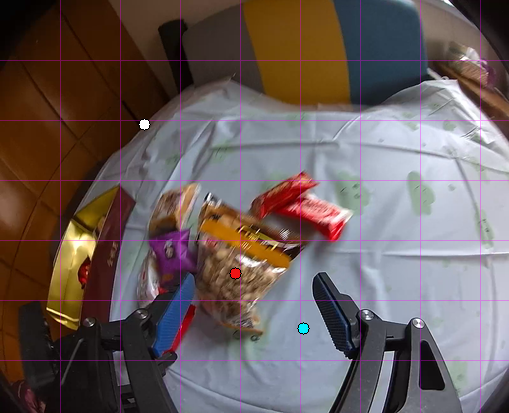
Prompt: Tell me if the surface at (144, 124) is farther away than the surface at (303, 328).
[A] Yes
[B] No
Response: A

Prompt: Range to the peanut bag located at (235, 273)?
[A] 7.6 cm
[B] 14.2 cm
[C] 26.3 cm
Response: B

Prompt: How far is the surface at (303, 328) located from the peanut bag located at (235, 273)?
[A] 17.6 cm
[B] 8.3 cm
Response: B

